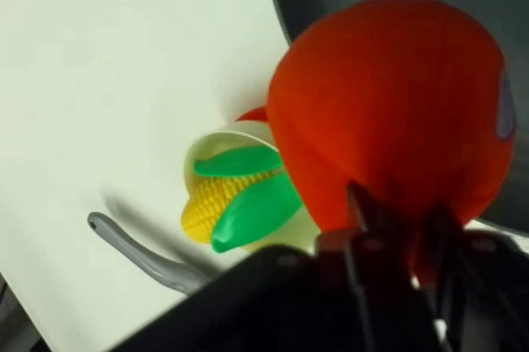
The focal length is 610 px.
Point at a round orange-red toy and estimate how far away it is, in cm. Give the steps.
Pixel: (388, 100)
Edges: (269, 119), (511, 103)
Size in pixels = √((511 − 269)² + (119 − 103)²) = 243 px
Physical size ≈ 6.4 cm
Depth = focal length × physical size ÷ size in pixels = 610 × 6.4 ÷ 243 = 16.1 cm
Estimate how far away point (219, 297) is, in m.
0.109
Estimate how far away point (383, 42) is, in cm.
15.2
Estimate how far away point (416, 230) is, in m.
0.146
